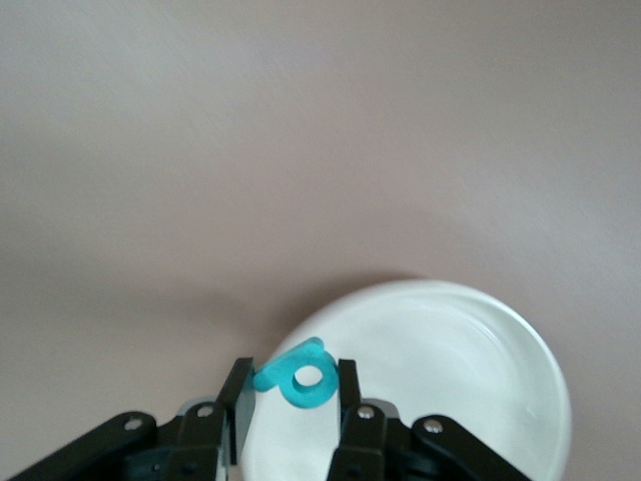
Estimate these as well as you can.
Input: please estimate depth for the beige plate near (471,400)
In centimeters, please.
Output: Looks like 24.9 cm.
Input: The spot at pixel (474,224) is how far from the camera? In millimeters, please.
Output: Approximately 242 mm.
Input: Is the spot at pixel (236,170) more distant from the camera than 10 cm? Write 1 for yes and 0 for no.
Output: 1
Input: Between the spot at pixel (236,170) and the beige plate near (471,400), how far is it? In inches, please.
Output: About 8.1 in.
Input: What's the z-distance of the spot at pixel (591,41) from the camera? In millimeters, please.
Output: I'd estimate 235 mm.
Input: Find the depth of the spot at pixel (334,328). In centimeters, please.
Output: I'd say 22.4 cm.
